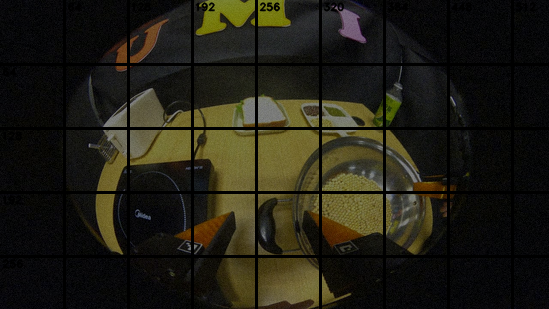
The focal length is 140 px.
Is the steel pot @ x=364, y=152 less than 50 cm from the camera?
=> Yep
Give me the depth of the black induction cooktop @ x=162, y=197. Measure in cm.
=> Around 15.9 cm.
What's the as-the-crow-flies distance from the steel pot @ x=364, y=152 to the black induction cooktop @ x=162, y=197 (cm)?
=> My estimate is 36.2 cm.
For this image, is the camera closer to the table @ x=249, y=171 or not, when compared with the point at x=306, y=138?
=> Yep
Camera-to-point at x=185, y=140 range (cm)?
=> Estimated at 30.4 cm.
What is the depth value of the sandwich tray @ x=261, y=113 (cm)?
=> Roughly 32.0 cm.
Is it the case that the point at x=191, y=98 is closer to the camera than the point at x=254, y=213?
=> Nope
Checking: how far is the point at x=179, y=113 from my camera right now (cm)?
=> Depth: 40.0 cm.
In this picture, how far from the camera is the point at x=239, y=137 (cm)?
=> Maybe 31.4 cm.
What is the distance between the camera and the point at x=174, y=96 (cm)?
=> 38.8 cm or so.
